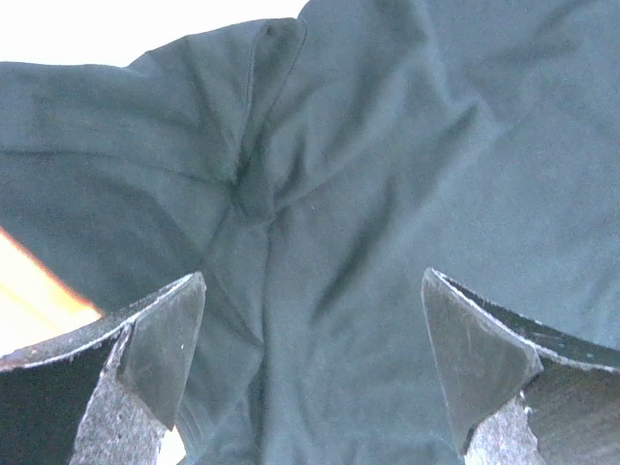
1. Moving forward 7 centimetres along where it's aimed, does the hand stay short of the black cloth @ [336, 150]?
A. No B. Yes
B.
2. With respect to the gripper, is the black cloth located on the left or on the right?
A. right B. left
A.
